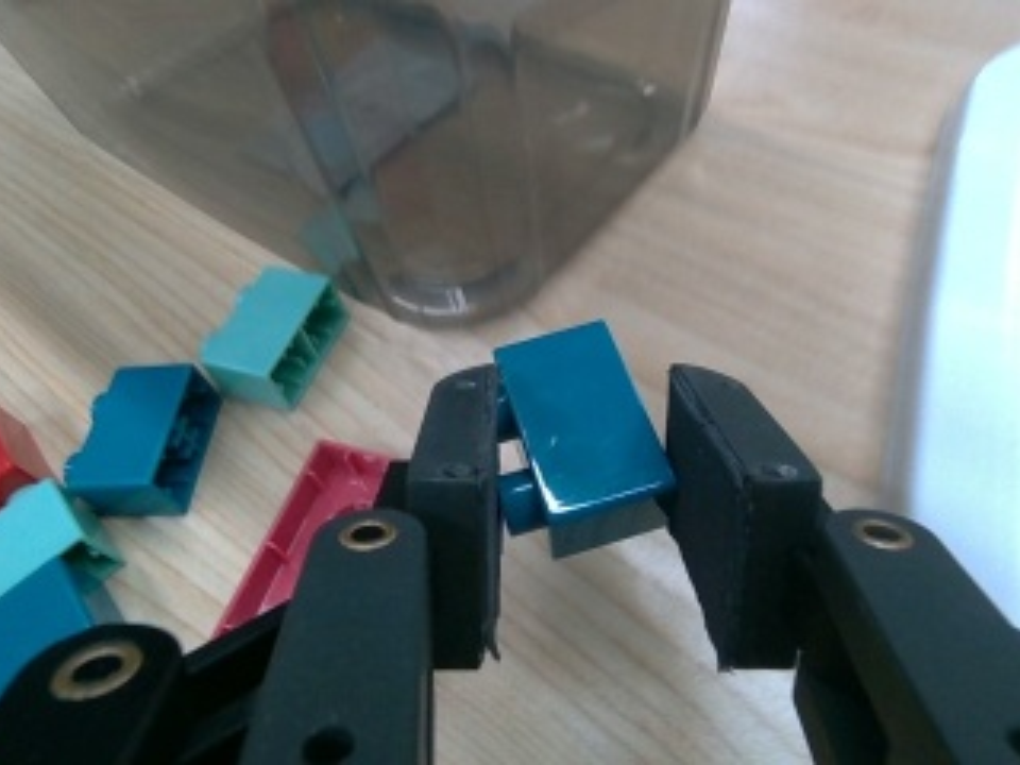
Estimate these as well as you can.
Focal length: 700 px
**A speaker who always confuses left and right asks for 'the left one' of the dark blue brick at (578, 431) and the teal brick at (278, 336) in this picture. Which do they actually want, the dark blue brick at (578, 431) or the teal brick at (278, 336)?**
the dark blue brick

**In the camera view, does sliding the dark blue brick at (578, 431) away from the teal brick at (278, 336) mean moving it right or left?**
right

